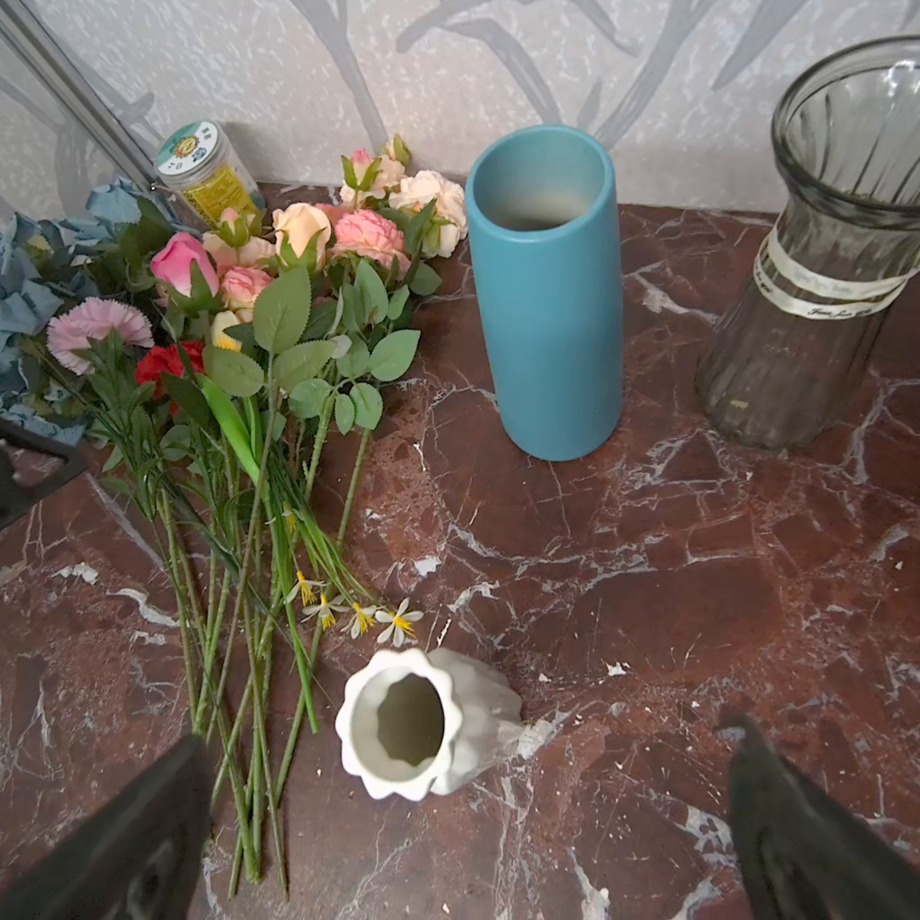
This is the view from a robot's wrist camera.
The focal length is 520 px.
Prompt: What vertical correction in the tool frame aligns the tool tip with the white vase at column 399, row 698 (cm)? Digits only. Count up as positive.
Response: -10.6

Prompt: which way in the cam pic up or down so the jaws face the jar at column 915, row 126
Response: up

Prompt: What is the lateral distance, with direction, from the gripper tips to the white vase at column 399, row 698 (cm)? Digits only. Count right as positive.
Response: -3.2

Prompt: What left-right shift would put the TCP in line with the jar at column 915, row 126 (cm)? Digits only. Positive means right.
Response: 20.8

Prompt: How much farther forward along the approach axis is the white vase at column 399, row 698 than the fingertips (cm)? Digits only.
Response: 10.3

